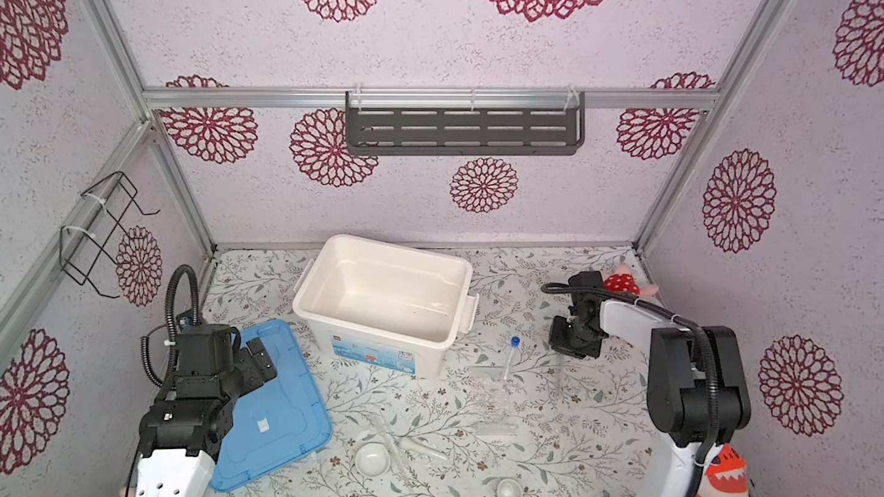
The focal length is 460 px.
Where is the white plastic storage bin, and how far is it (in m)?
(373, 310), 1.105 m
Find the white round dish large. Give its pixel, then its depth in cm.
(373, 459), 86.5 cm
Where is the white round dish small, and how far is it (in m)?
(509, 491), 0.829 m
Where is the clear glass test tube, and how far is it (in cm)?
(409, 444), 88.4 cm
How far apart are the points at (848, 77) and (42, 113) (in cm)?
124.0
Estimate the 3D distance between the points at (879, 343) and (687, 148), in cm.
55.9
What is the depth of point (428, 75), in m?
0.93
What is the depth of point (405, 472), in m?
0.86
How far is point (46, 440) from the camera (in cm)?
72.1
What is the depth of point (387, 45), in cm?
88.1
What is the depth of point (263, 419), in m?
0.92
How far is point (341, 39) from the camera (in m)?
0.87
